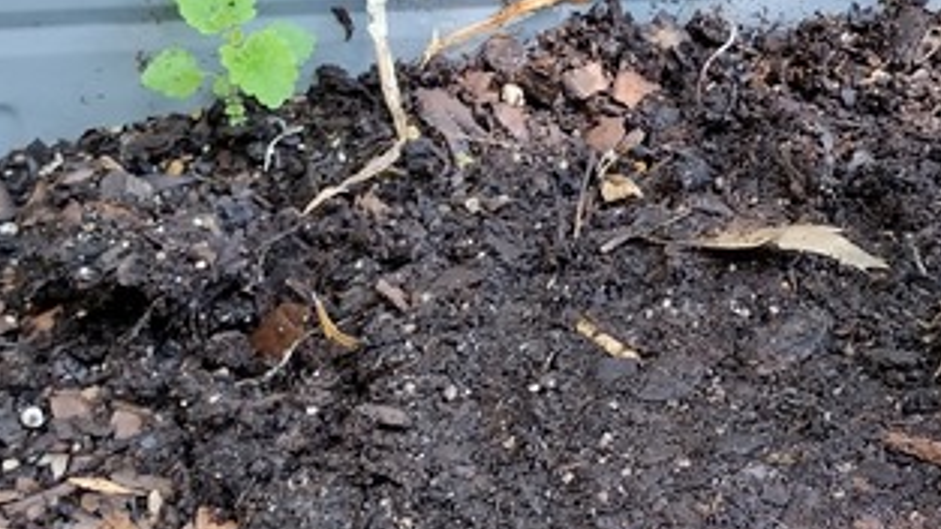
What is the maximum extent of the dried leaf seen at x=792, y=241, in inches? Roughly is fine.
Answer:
2
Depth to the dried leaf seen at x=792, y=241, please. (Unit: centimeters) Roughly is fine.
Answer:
63
